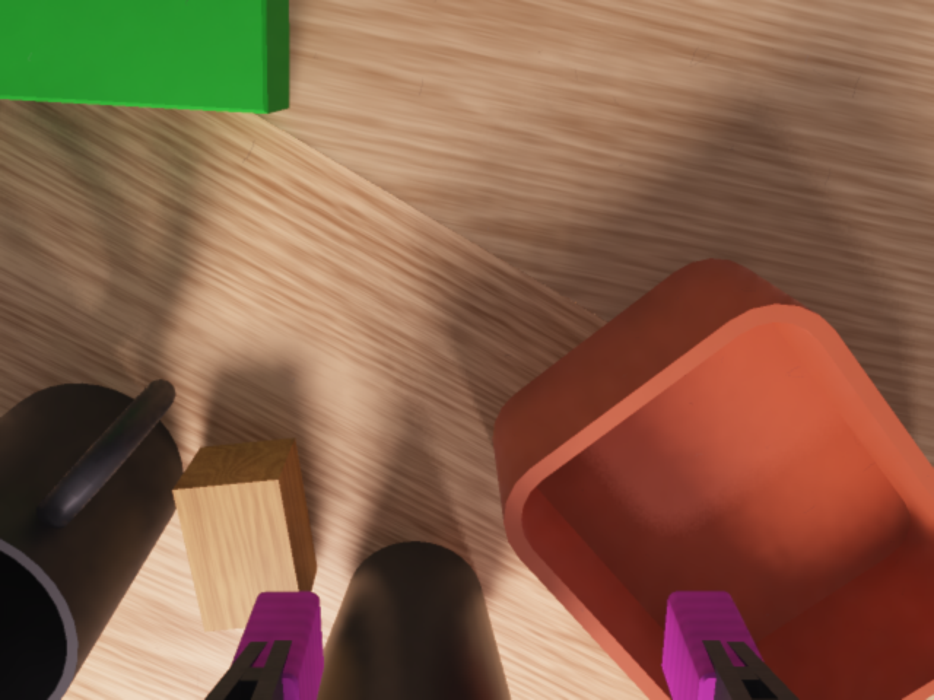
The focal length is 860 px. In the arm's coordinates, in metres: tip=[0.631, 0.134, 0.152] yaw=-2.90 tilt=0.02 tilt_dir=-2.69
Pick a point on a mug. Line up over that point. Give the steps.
Mug: at (85, 541)
Spot straight below the gripper: (466, 324)
Error right in the image: about -0.116 m
Error up in the image: about -0.043 m
Image right, in the arm's axes = (cos(yaw), sin(yaw)) = (cos(-2.90), sin(-2.90)) = (-0.971, -0.239)
Image up, in the arm's axes = (-sin(yaw), cos(yaw)) = (0.239, -0.971)
Move = error right * image right + error up * image up = -0.116 * (-0.971, -0.239) + (-0.043) * (0.239, -0.971) = (0.102, 0.069) m
Target = tip + move = (0.631, 0.134) + (0.102, 0.069) = (0.733, 0.203) m
Distance to move = sqrt(0.102^2 + 0.069^2) = 0.123 m
Lined up to begin with (within 0.02 m)? 0.123 >= 0.02, so no
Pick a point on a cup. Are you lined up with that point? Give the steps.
Cup: at (413, 632)
Spot straight below the gripper: (466, 324)
Error right in the image: about -0.019 m
Error up in the image: about -0.084 m
Image right, in the arm's axes = (cos(yaw), sin(yaw)) = (cos(-2.90), sin(-2.90)) = (-0.971, -0.239)
Image up, in the arm's axes = (-sin(yaw), cos(yaw)) = (0.239, -0.971)
Move = error right * image right + error up * image up = -0.019 * (-0.971, -0.239) + (-0.084) * (0.239, -0.971) = (-0.002, 0.086) m
Target = tip + move = (0.631, 0.134) + (-0.002, 0.086) = (0.629, 0.220) m
Distance to move = sqrt((-0.002)^2 + 0.086^2) = 0.086 m
Lined up (within 0.02 m)? 0.086 >= 0.02, so no
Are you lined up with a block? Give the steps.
Block: at (244, 527)
Spot straight below the gripper: (466, 324)
Error right in the image: about -0.081 m
Error up in the image: about -0.065 m
Image right, in the arm's axes = (cos(yaw), sin(yaw)) = (cos(-2.90), sin(-2.90)) = (-0.971, -0.239)
Image up, in the arm's axes = (-sin(yaw), cos(yaw)) = (0.239, -0.971)
Move = error right * image right + error up * image up = -0.081 * (-0.971, -0.239) + (-0.065) * (0.239, -0.971) = (0.063, 0.082) m
Target = tip + move = (0.631, 0.134) + (0.063, 0.082) = (0.694, 0.216) m
Distance to move = sqrt(0.063^2 + 0.082^2) = 0.103 m
Lined up (within 0.02 m)? 0.103 >= 0.02, so no
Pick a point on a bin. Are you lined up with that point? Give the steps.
Bin: at (727, 489)
Spot straight below the gripper: (466, 324)
Error right in the image: about 0.105 m
Error up in the image: about -0.068 m
Image right, in the arm's axes = (cos(yaw), sin(yaw)) = (cos(-2.90), sin(-2.90)) = (-0.971, -0.239)
Image up, in the arm's axes = (-sin(yaw), cos(yaw)) = (0.239, -0.971)
Move = error right * image right + error up * image up = 0.105 * (-0.971, -0.239) + (-0.068) * (0.239, -0.971) = (-0.118, 0.041) m
Target = tip + move = (0.631, 0.134) + (-0.118, 0.041) = (0.513, 0.175) m
Distance to move = sqrt((-0.118)^2 + 0.041^2) = 0.125 m
Lined up (within 0.02 m)? 0.125 >= 0.02, so no
